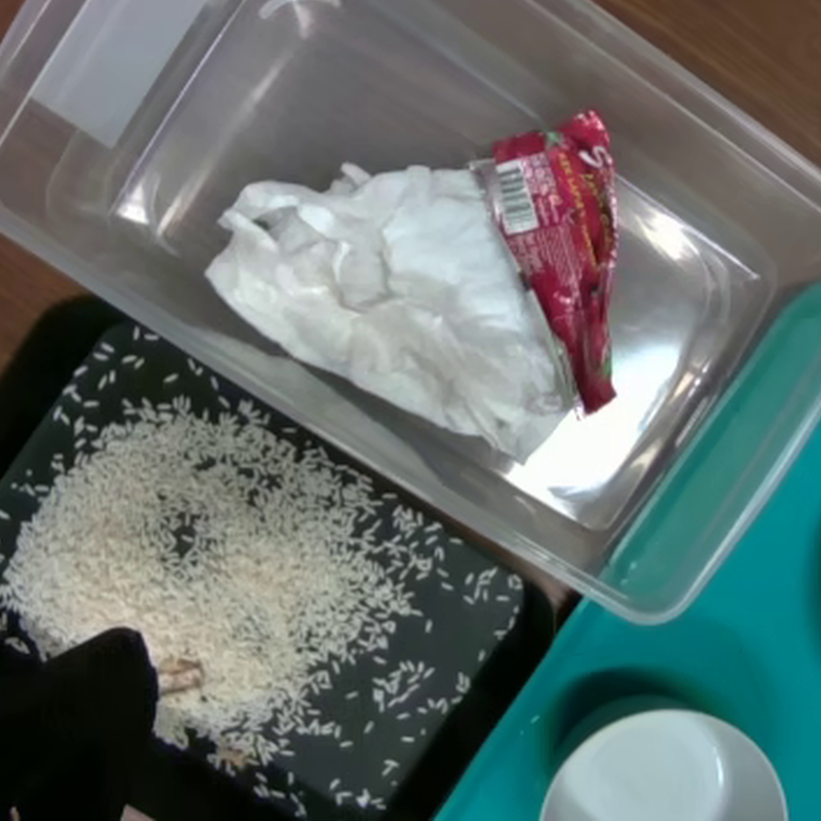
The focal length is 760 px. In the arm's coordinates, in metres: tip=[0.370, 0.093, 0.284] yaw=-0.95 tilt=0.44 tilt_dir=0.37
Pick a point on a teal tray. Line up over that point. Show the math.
Teal tray: at (740, 657)
Where the gripper would land: (451, 452)
Offset right in the image: about 0.154 m
Offset up in the image: about -0.110 m
Image right, in the arm's axes = (cos(yaw), sin(yaw)) = (cos(-0.95), sin(-0.95)) = (0.582, -0.813)
Image up, in the arm's axes = (-sin(yaw), cos(yaw)) = (0.813, 0.582)
Move = offset right * image right + offset up * image up = 0.154 * (0.582, -0.813) + (-0.110) * (0.813, 0.582) = (0.000, -0.189) m
Target = tip + move = (0.370, 0.093) + (0.000, -0.189) = (0.370, -0.096) m
Distance to move = sqrt(0.000^2 + (-0.189)^2) = 0.189 m
Lined up to begin with (within 0.02 m)? 0.189 >= 0.02, so no
